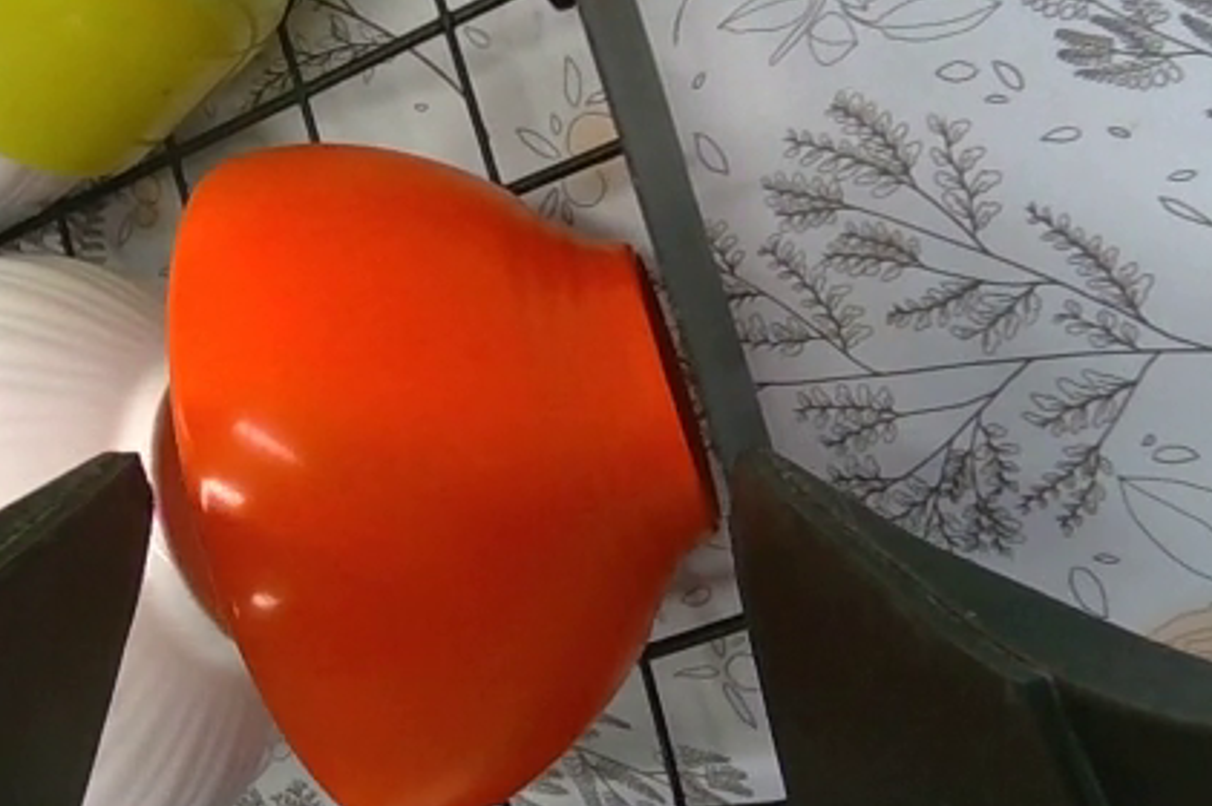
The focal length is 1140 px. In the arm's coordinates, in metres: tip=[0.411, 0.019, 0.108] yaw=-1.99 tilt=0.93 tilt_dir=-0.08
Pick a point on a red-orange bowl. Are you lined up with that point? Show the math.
Red-orange bowl: pixel (418, 464)
Where the gripper would land if lowered straight down: (436, 477)
Gap right in the image ≈ 0.002 m
Gap up in the image ≈ 0.003 m
Image right, in the arm's axes = (cos(yaw), sin(yaw)) = (cos(-1.99), sin(-1.99)) = (-0.407, -0.913)
Image up, in the arm's axes = (-sin(yaw), cos(yaw)) = (0.913, -0.407)
Move = gap right × image right + gap up × image up = 0.002 × (-0.407, -0.913) + 0.003 × (0.913, -0.407) = (0.002, -0.003) m
Target = tip + move = (0.411, 0.019) + (0.002, -0.003) = (0.413, 0.016) m
Length of the move = √(0.002² + (-0.003)²) = 0.004 m
Lined up (within 0.02 m)? 0.004 < 0.02, so yes
